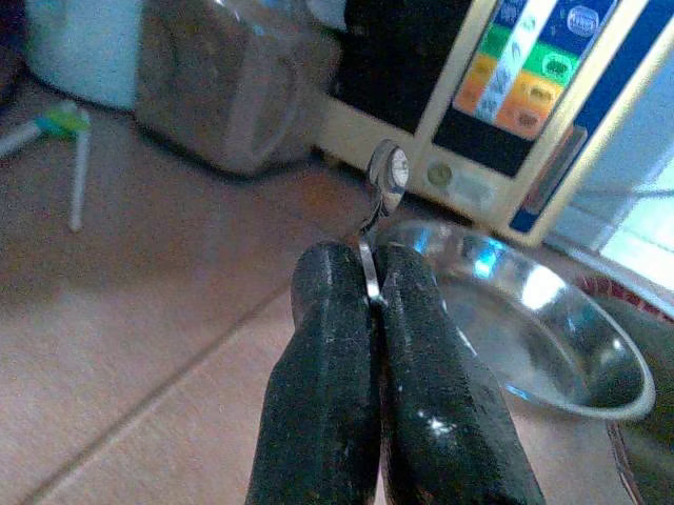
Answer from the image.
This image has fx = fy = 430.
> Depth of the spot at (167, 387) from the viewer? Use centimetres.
15.4
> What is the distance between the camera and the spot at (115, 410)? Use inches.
5.5
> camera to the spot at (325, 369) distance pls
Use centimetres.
6.0
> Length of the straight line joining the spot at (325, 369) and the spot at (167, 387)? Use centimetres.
11.6
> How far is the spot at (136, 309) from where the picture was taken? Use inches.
7.0
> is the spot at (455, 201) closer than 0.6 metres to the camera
yep
